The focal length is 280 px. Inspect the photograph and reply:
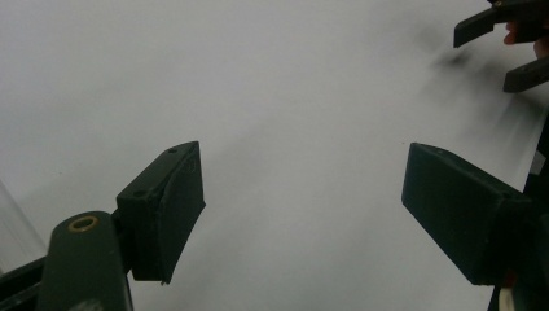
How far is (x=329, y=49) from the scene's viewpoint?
26.7 centimetres

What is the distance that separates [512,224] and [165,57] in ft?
0.71

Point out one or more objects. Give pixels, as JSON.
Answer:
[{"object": "small brass-coloured metal ring", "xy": [83, 224]}]

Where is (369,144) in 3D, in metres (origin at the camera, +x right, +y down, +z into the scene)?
(0.078, -0.009, 0.230)

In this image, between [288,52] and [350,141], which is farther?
[288,52]

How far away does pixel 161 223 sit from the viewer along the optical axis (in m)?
0.07

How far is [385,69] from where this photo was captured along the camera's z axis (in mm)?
281

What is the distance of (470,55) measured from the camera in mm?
343

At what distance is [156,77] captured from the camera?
19.8cm

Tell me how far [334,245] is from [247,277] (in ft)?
0.20

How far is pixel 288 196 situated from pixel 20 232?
0.14 m

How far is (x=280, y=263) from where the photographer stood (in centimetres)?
16.7

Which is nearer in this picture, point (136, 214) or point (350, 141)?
point (136, 214)

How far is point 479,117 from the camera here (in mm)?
295

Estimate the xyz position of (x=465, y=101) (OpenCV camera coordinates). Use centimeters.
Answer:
(20.5, -5.8, 30.0)

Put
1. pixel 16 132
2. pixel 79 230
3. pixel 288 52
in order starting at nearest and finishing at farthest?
pixel 79 230
pixel 16 132
pixel 288 52

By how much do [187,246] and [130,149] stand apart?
0.07 meters

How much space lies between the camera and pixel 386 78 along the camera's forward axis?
275mm
